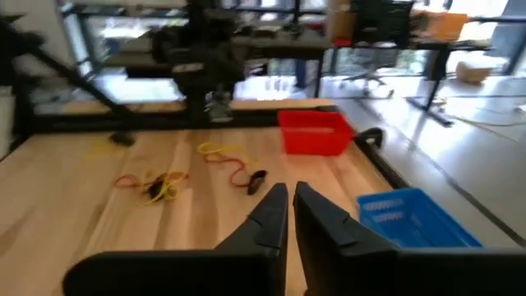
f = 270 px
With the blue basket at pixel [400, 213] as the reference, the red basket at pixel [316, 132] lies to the left in the picture.
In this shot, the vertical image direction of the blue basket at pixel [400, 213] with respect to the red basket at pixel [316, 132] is down.
